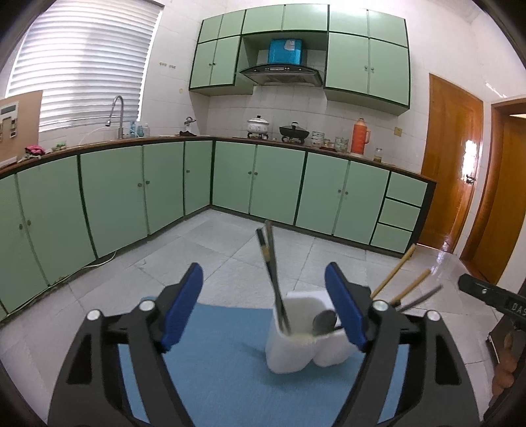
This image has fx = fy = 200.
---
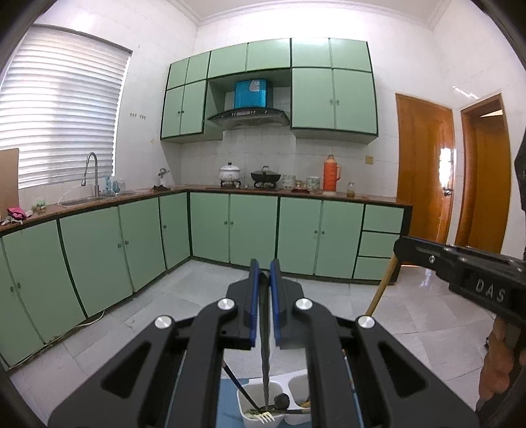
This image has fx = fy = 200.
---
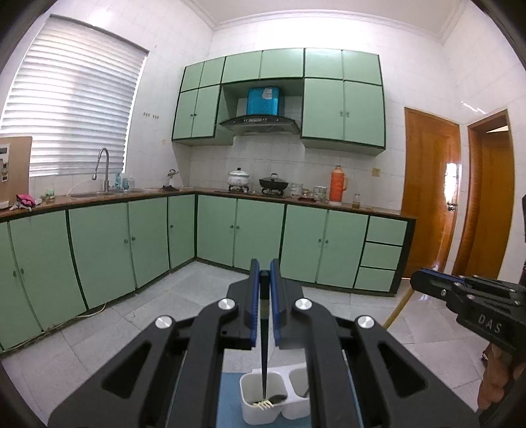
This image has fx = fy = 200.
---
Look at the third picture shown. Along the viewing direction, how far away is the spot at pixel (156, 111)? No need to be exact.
6 feet
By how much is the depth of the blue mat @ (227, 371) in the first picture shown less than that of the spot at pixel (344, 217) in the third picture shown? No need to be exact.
4 feet
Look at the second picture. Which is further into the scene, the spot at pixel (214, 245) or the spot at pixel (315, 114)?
the spot at pixel (214, 245)
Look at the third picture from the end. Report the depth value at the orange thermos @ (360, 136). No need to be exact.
5 feet
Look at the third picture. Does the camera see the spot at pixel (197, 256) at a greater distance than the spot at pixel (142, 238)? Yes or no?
yes
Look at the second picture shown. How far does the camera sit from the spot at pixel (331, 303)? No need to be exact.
5 feet
